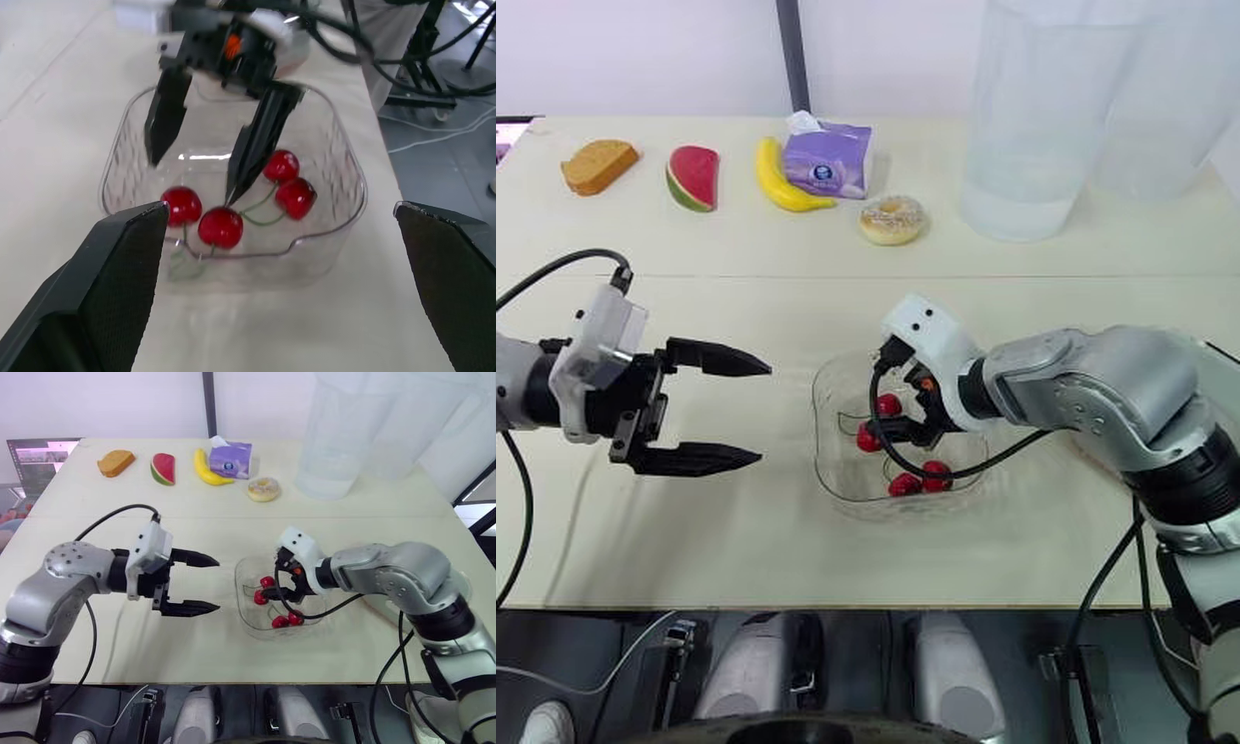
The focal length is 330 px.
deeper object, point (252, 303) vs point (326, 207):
Point (326, 207).
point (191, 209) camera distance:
24.9 centimeters.
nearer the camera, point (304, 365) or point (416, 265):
Point (416, 265).
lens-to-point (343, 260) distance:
23.6 centimeters.
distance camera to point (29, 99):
36.5 centimeters.
